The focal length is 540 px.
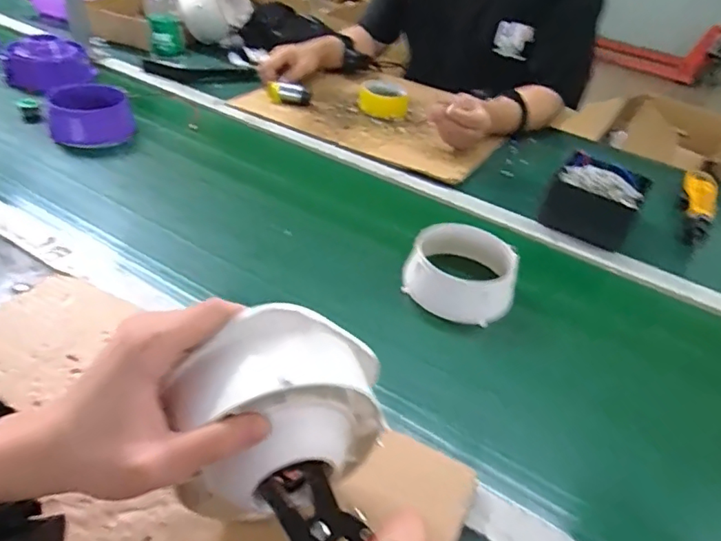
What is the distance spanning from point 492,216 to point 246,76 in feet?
1.981

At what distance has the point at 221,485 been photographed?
0.307 metres

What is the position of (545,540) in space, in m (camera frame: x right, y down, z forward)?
(0.141, 0.205, 0.408)

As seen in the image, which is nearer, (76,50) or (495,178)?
(495,178)

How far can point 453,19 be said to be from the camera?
1.189 m

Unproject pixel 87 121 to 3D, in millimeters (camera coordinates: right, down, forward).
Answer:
(-414, -226, 813)

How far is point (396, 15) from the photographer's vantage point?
1.239 metres

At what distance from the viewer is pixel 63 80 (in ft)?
3.161

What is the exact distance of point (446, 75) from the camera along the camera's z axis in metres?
1.253

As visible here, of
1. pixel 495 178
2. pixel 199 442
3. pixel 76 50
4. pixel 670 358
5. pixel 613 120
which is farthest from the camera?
pixel 613 120

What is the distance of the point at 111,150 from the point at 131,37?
1.786 ft

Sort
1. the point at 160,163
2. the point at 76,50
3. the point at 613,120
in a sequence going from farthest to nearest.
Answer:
the point at 613,120 > the point at 76,50 > the point at 160,163

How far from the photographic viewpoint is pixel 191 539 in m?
0.361

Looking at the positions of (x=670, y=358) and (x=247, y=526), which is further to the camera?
(x=670, y=358)

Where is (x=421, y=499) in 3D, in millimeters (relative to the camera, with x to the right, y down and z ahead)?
(45, 168, 394)

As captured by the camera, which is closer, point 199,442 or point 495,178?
point 199,442

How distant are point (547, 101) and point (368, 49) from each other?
460 mm

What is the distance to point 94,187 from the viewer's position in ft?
2.456

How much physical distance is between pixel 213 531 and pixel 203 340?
150 millimetres

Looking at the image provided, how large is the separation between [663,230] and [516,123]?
320 millimetres

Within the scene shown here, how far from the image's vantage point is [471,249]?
0.641m

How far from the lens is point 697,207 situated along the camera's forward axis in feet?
2.667

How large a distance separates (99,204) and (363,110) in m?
0.518
